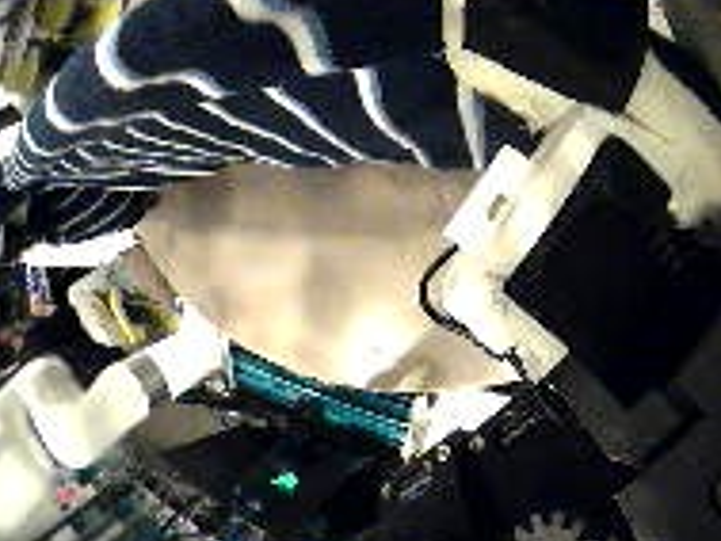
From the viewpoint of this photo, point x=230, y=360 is 46.8 centimetres away.
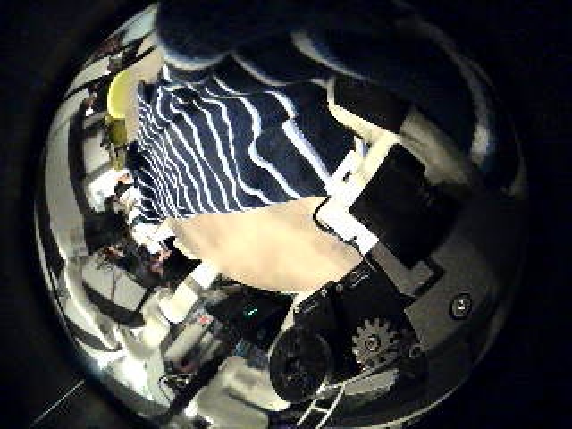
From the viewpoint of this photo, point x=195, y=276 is 46.4 centimetres away.
